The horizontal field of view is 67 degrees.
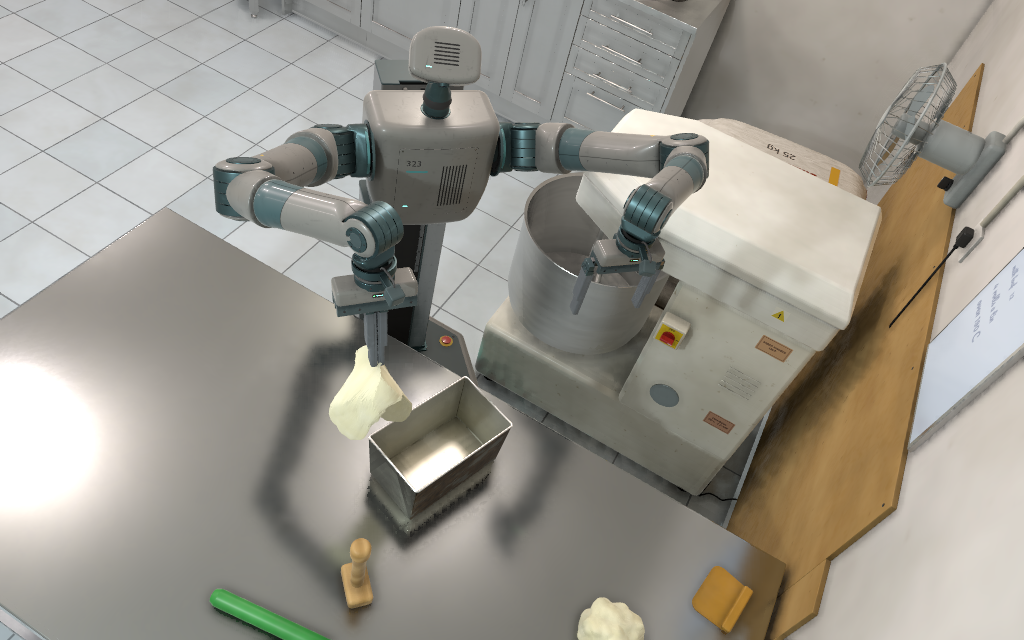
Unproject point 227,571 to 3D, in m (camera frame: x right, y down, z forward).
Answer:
(-0.554, 0.490, 1.502)

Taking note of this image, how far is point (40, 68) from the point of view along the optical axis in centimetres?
361.7

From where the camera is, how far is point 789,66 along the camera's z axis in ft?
12.273

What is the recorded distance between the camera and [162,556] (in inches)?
58.91

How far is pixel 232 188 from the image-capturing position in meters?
1.286

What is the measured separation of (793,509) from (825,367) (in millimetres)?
680

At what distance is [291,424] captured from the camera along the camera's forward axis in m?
1.733

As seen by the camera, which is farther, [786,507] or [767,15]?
[767,15]

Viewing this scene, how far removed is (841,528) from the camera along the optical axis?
1580mm

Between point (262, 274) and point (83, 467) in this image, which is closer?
point (83, 467)

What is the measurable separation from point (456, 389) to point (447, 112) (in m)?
0.630

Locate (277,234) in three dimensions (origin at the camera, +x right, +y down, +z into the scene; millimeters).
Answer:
(-986, -359, 3241)

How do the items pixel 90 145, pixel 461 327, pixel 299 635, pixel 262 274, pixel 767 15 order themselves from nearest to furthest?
pixel 299 635 < pixel 262 274 < pixel 461 327 < pixel 90 145 < pixel 767 15

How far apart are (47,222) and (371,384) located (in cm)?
239.4

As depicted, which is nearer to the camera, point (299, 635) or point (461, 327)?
point (299, 635)

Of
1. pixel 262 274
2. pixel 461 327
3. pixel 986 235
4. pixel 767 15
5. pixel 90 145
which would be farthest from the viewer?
pixel 767 15

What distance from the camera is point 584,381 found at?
265.7 centimetres

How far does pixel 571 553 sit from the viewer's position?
166.6 centimetres

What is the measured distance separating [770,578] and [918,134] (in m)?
1.185

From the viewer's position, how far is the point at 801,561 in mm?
1711

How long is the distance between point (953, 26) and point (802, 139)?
32.41 inches

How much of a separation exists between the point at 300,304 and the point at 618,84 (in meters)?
2.199

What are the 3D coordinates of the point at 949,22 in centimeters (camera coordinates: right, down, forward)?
(187.6, -127.6, 330.6)
